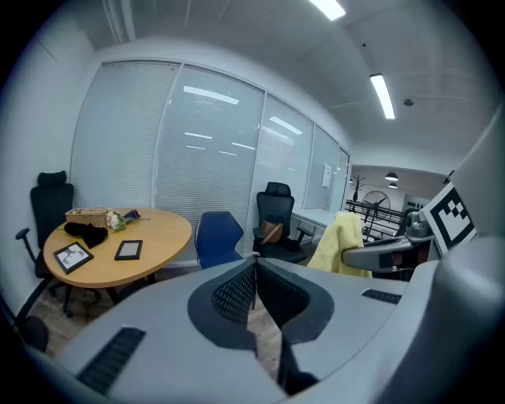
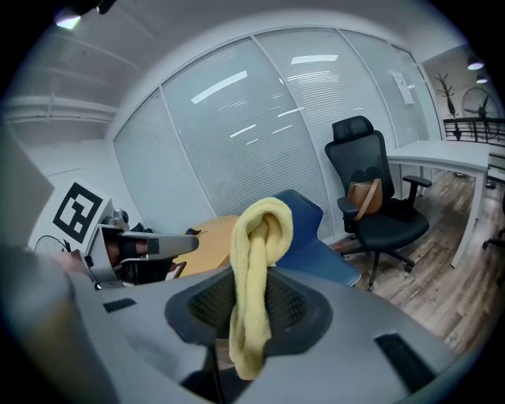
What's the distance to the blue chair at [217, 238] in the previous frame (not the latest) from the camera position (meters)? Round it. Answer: 0.9m
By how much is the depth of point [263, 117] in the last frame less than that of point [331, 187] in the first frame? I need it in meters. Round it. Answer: 1.6m
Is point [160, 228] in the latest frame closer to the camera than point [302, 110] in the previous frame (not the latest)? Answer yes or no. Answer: yes
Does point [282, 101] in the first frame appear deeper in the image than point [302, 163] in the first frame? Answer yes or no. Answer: no
